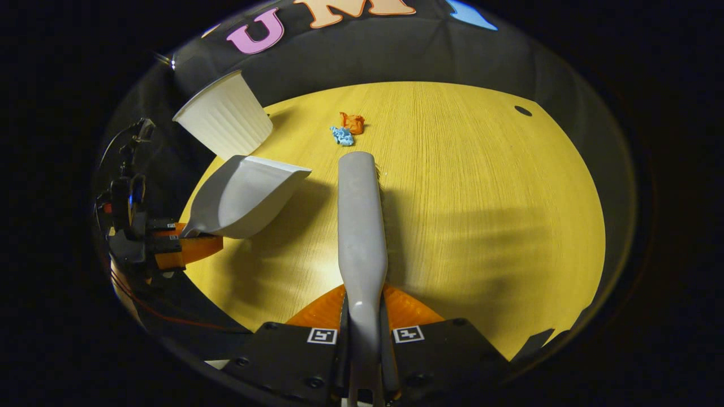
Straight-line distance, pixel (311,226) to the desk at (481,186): 257 mm.
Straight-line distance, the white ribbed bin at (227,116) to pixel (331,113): 270 mm.
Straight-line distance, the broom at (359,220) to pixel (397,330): 85 mm.
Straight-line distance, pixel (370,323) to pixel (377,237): 67 mm.
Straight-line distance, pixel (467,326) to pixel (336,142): 359 mm.
